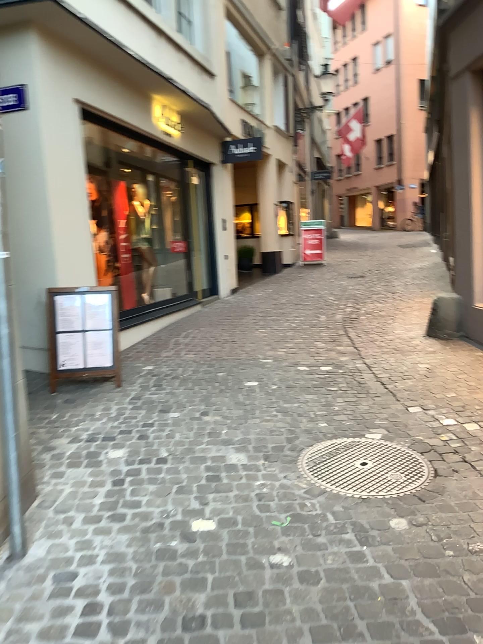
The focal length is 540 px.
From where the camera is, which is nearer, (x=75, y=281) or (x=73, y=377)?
(x=73, y=377)

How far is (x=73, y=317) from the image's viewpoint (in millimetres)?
4387

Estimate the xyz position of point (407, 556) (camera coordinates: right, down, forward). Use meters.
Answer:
(0.67, 0.97, 2.16)

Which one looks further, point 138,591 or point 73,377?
point 73,377

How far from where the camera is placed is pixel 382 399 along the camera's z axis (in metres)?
4.00

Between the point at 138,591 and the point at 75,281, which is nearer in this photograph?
the point at 138,591

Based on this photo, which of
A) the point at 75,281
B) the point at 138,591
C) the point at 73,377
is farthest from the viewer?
the point at 75,281

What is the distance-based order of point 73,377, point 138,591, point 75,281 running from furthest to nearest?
point 75,281 > point 73,377 > point 138,591

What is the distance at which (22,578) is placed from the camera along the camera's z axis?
212 cm

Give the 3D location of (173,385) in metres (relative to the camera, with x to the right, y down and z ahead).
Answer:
(-0.55, 0.58, 4.44)

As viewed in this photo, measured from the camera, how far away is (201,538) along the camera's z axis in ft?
7.64

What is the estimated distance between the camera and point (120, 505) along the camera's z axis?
2.60 meters

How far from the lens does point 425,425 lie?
3.50 meters

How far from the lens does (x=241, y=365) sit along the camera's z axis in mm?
4945

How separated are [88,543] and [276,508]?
87cm

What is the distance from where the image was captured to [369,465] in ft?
9.73

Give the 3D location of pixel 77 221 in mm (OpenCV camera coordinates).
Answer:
(-1495, -861, 4945)

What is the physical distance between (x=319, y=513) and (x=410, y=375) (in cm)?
233

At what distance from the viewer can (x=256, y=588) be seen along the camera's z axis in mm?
2002

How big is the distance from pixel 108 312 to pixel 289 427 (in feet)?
6.21

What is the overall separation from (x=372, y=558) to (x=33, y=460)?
198 cm

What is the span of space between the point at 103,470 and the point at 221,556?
1033 mm

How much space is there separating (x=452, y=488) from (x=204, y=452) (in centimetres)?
137
